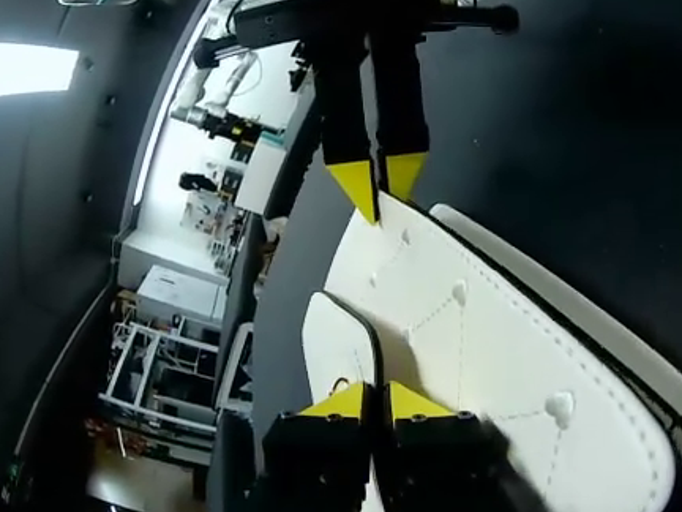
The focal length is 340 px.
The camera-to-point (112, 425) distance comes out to 218 centimeters.
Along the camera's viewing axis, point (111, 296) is 454 centimeters out.
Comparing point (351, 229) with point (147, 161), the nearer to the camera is point (351, 229).
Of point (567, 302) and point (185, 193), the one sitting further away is point (185, 193).
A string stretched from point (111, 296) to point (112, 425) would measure 304 centimeters.
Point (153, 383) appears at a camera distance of 307 centimeters.
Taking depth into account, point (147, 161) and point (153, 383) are 335 centimeters apart.
